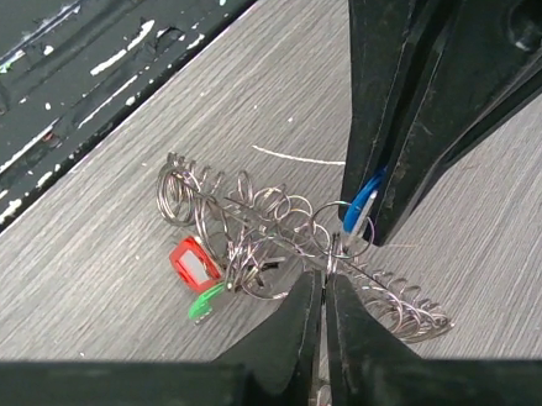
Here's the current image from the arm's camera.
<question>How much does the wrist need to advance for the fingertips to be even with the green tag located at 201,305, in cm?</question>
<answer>5.4 cm</answer>
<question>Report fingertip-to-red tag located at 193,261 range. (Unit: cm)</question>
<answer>13.3 cm</answer>
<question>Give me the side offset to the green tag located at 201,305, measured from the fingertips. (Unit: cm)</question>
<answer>left 6.8 cm</answer>
